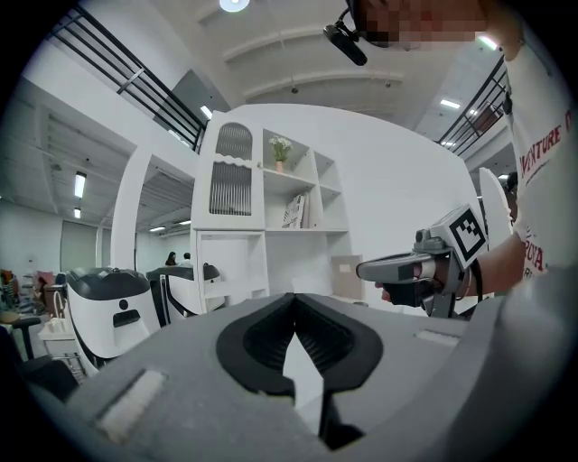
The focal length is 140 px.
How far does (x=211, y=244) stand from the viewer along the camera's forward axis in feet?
4.63

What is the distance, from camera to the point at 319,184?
0.91 meters

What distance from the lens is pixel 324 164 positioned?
1129 mm

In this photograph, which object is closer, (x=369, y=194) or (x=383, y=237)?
(x=383, y=237)

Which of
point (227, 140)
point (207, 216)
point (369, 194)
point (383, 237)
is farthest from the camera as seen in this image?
point (369, 194)

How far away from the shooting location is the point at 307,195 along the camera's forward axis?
3.057ft

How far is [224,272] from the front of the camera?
1359mm

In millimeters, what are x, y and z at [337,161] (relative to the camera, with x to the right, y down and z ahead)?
(427, -629, 1147)

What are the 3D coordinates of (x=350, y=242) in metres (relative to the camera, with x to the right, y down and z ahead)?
(0.465, 0.098, 1.006)

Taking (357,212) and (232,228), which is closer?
(232,228)

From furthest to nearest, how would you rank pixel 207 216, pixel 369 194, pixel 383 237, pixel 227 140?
1. pixel 369 194
2. pixel 383 237
3. pixel 227 140
4. pixel 207 216

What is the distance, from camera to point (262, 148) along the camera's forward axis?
67.8 cm

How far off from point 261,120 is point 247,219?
1.86m

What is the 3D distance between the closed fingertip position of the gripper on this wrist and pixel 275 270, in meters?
0.92

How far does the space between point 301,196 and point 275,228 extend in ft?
1.16

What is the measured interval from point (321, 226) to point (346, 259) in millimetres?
338

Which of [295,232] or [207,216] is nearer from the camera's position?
[207,216]

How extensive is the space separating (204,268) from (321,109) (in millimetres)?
2399

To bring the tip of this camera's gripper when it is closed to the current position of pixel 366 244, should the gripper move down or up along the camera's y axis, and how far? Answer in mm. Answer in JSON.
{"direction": "down", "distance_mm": 59}

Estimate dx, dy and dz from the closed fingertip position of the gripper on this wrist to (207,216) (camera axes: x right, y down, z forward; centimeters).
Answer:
(-33.4, -10.6, 36.9)

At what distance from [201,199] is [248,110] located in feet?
7.70

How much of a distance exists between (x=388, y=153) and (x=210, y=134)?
5.016 ft

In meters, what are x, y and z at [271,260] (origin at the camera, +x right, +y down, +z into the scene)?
(-0.146, 0.227, 0.983)

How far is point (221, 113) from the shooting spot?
56.2 cm

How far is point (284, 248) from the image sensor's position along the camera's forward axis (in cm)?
103.8

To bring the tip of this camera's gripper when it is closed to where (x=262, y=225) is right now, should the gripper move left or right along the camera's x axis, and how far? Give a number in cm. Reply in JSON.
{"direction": "left", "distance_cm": 13.9}

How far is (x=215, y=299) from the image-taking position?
43.59 inches
